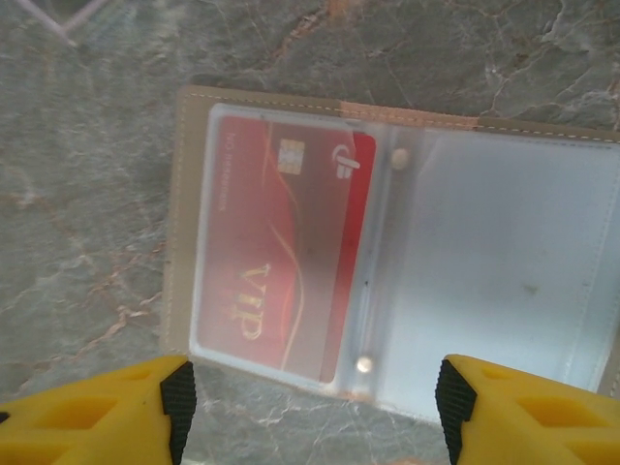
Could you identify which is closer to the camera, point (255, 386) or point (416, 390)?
point (416, 390)

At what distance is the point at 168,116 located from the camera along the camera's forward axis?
5.64 inches

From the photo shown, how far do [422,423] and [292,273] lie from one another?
7.3 cm

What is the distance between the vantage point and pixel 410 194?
0.12 m

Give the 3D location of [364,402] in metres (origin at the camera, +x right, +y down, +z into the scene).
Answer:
(0.018, 0.061, 0.133)

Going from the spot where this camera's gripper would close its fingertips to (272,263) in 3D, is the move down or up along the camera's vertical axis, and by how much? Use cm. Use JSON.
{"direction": "up", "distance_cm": 2.3}

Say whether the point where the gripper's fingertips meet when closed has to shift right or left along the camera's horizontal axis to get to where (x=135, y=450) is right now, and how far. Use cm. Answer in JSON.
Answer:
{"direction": "left", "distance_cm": 3.2}

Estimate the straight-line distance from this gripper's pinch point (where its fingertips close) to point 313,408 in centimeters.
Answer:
6.4

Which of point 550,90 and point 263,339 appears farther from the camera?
point 263,339

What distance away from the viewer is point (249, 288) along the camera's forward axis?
0.445 feet

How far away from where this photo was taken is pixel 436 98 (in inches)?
4.71

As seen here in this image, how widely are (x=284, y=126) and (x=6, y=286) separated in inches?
6.20

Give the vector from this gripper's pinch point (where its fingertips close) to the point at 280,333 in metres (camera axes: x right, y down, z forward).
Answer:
(-0.012, 0.002, 0.042)

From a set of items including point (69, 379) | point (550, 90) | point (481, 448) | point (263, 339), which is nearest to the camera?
point (481, 448)

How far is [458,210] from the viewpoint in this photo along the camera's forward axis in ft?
0.37

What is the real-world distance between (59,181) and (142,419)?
0.436 feet

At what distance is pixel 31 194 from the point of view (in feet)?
0.54

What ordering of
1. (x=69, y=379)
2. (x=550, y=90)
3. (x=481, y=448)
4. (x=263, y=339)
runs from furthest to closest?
(x=69, y=379)
(x=263, y=339)
(x=550, y=90)
(x=481, y=448)

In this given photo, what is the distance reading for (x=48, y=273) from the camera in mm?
170

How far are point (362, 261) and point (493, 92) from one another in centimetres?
6.6

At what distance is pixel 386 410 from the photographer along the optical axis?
0.13m

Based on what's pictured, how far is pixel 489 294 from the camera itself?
0.12 metres

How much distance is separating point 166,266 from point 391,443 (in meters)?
0.11

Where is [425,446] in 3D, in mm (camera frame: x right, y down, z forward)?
(41, 80, 139)

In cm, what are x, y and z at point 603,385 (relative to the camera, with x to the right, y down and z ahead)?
(8.9, 4.8, 11.5)

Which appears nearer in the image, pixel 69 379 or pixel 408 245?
pixel 408 245

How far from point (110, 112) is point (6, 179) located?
0.06 meters
